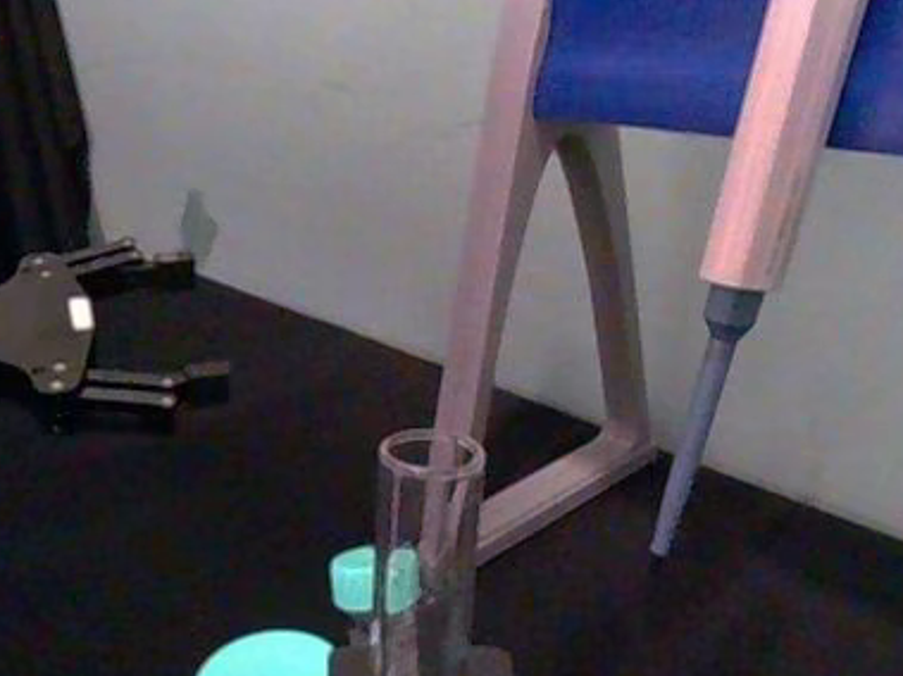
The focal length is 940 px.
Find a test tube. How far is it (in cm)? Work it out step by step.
Pixel: (410, 617)
Edge pixels: (372, 644), (465, 650)
Span in the image = sqrt((465 - 372)^2 + (650 - 644)^2) = 93 px
Actual span: about 1.4 cm
Depth = focal length * actual span / span in the image = 940 * 1.4 / 93 = 14.2 cm
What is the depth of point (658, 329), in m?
0.516
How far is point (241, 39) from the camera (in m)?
0.722
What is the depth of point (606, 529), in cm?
46.5
